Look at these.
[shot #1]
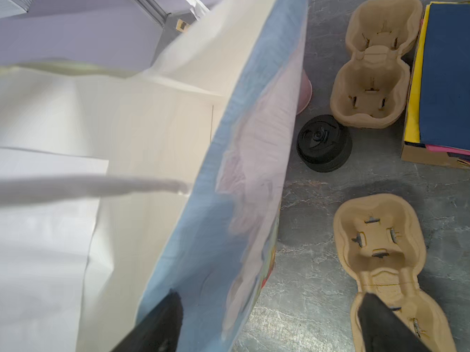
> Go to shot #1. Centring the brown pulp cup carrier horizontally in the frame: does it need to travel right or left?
left
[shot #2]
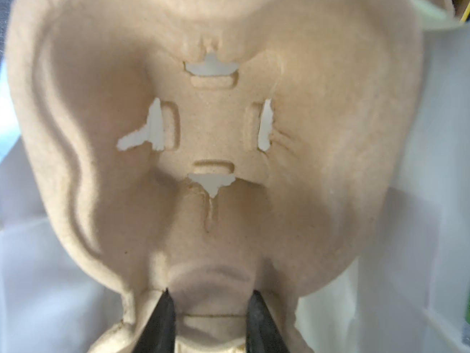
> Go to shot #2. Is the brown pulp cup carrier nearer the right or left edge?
right
